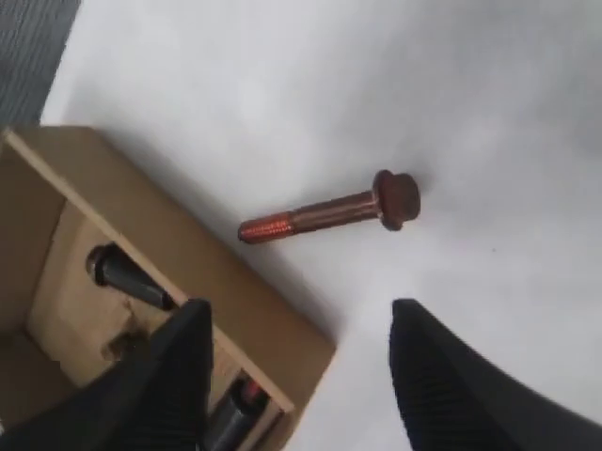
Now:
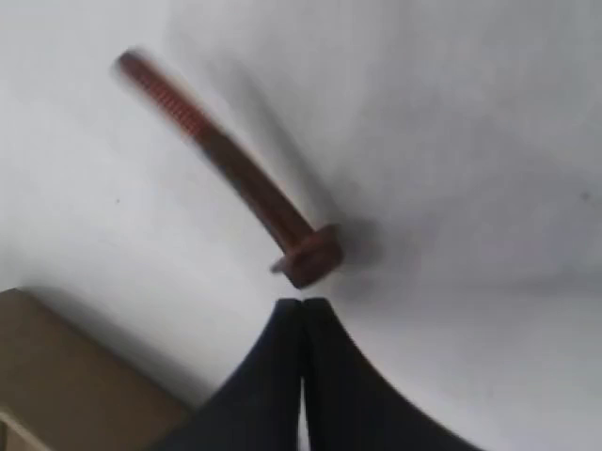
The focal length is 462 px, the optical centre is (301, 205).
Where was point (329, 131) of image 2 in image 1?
[423, 21]
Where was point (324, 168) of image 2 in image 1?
[408, 52]
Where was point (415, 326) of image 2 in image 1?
[442, 196]
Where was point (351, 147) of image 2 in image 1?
[437, 39]
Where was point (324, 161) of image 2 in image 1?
[411, 46]
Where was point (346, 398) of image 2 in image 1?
on the gripper
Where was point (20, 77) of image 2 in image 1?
out of view
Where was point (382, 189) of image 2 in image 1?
[452, 78]
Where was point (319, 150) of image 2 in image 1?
[409, 36]
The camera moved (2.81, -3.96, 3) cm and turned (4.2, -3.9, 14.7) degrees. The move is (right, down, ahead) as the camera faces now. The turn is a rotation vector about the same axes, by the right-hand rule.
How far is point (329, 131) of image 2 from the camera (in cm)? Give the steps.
Same point in image 1: (423, 21)
Lens distortion: small
Without the rotation = (423, 21) rotated by (-4.2, 3.9, -14.7) degrees = (407, 28)
Parallax in y = 28 - 131 = -103 px
Pixels from centre = 28 - 205 = -177 px
Depth = (focal length * move down - pixels from centre * move ahead) / parallax = (462 * (-3.96) - (-177) * 3) / (-103) = (-1829.52 - (-531)) / (-103) = -1298.52 / (-103) = 12.6 cm
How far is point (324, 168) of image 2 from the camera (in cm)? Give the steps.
Same point in image 1: (408, 52)
Lens distortion: small
Without the rotation = (408, 52) rotated by (-4.2, 3.9, -14.7) degrees = (400, 61)
Parallax in y = 61 - 168 = -107 px
Pixels from centre = 61 - 205 = -144 px
Depth = (focal length * move down - pixels from centre * move ahead) / parallax = (462 * (-3.96) - (-144) * 3) / (-107) = (-1829.52 - (-432)) / (-107) = -1397.52 / (-107) = 13.1 cm
